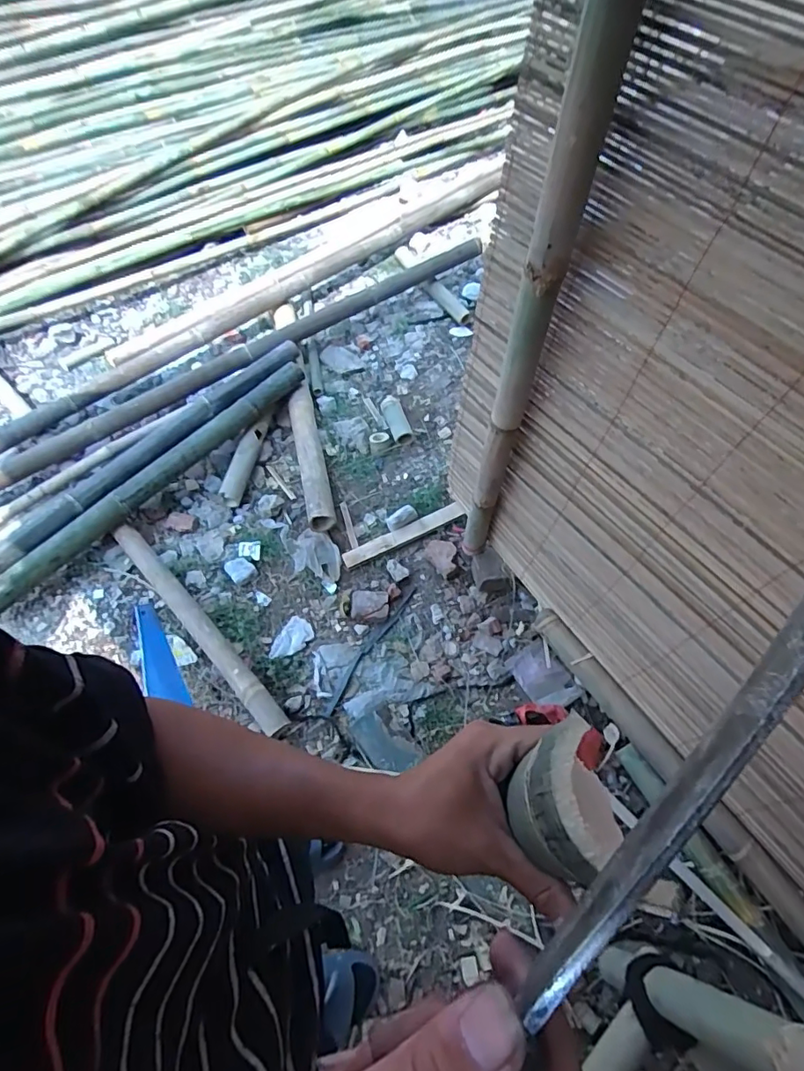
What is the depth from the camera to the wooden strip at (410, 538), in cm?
167.3
